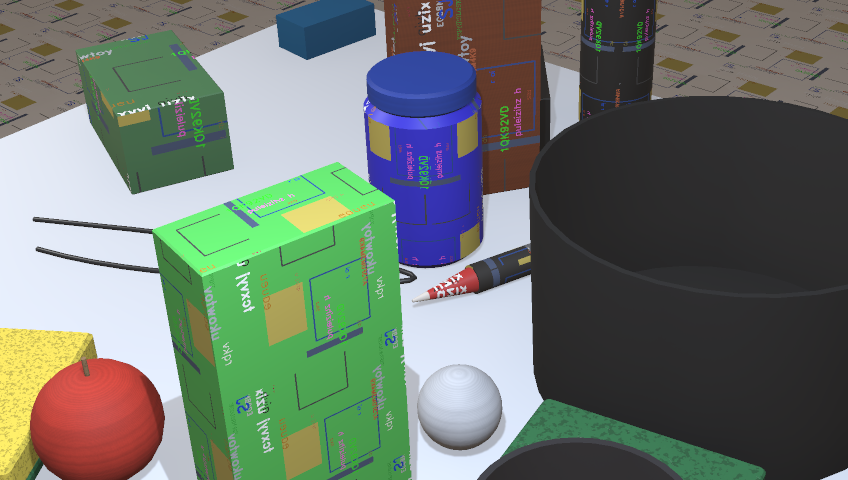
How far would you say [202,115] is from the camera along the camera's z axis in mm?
859

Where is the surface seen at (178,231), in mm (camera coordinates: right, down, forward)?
(-93, -3, 469)

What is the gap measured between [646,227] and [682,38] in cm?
223.7

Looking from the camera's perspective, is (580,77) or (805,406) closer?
(805,406)

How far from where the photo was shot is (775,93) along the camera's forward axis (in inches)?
102.92

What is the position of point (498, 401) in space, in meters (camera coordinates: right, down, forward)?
(0.037, 0.080, 0.615)

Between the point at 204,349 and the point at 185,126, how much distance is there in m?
0.415

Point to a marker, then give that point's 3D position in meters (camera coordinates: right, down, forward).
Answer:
(484, 275), at (0.036, 0.021, 0.736)

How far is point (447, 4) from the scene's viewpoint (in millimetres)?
766

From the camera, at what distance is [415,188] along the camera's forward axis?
73.5 cm

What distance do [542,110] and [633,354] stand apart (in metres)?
0.332

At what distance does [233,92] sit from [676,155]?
1.374 feet

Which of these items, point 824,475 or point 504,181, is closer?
point 824,475

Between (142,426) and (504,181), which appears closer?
(142,426)

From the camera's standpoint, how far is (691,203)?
0.733m

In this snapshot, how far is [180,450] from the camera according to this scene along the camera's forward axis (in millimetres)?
637

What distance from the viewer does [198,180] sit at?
0.879 m

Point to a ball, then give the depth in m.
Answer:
(459, 407), 0.603 m

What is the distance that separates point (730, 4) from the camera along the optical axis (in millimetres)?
3041
